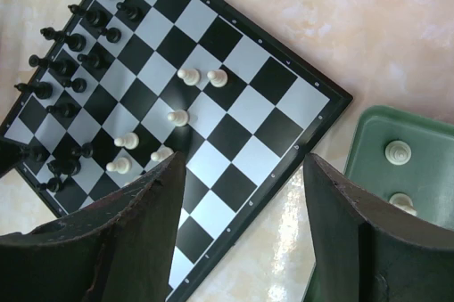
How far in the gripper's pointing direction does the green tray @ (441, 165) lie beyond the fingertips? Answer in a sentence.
The approach depth from the fingertips to the green tray @ (441, 165) is about 2.5 in.

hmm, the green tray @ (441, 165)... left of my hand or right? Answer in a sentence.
For alignment with the green tray @ (441, 165), the direction of travel is right.

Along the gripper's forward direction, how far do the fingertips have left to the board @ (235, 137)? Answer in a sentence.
The remaining forward travel before the fingers are even with the board @ (235, 137) is 4.0 in.

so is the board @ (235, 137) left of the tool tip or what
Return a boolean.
True

